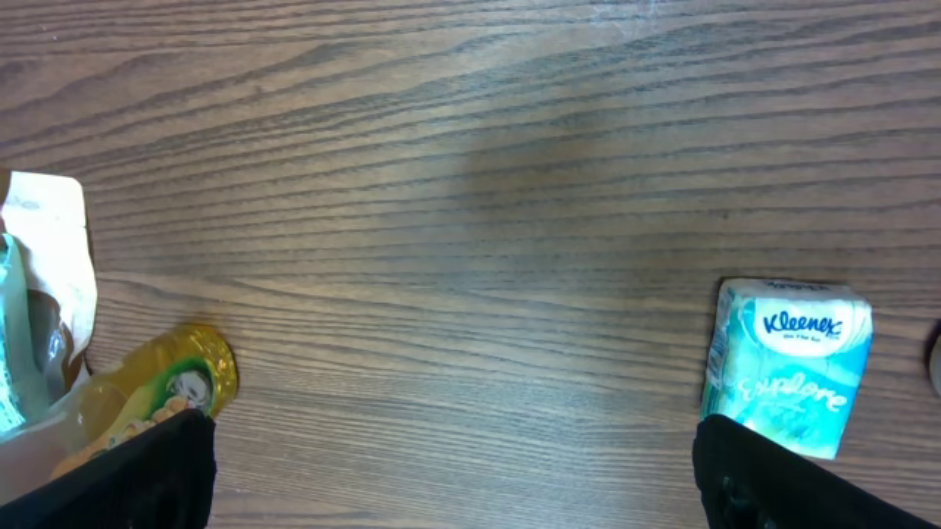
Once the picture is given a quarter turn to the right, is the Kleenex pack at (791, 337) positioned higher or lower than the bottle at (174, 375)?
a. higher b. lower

b

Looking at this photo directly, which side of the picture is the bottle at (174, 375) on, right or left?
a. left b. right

a

